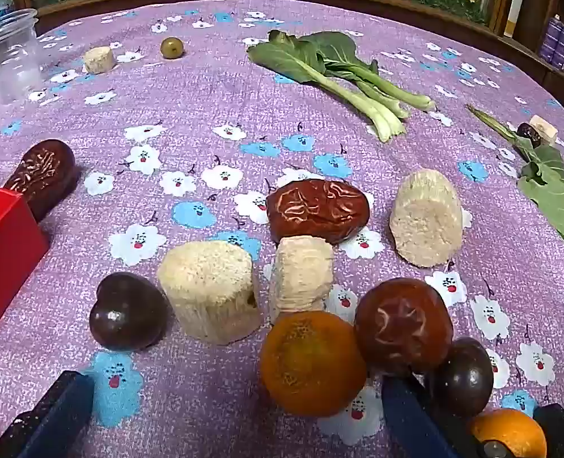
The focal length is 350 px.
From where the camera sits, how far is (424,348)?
0.272 feet

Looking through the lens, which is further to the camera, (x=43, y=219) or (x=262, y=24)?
(x=262, y=24)

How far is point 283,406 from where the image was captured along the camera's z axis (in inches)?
3.64

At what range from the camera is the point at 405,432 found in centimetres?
8.6

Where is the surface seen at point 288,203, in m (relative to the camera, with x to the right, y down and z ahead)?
(0.003, -0.010, 0.136)

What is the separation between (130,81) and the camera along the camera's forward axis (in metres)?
0.27

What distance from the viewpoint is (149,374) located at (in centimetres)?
10.4

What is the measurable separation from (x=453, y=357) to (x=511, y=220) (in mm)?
134

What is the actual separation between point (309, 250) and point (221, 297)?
0.106 feet

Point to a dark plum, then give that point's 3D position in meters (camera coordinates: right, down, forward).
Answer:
[464,377], at (0.060, 0.044, 0.093)

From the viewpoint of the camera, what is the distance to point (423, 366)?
0.09 meters

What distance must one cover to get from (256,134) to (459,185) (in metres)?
0.13

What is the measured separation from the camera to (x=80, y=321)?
11.5cm

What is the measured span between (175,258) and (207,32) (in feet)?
1.21

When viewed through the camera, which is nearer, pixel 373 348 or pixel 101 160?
pixel 373 348

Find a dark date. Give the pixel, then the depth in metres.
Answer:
(42, 173), 0.144 metres

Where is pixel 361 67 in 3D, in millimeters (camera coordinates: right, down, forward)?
(75, -147, 287)

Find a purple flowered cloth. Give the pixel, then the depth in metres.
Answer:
(217, 118), 0.220 metres

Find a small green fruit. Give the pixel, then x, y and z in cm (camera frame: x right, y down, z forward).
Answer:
[171,47], at (-10.1, -18.1, 29.7)

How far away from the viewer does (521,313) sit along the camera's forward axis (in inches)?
5.46

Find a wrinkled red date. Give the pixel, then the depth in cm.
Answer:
(403,323), 8.5 cm

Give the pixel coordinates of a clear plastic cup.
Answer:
(9, 52)

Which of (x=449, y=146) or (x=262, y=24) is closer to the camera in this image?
(x=449, y=146)
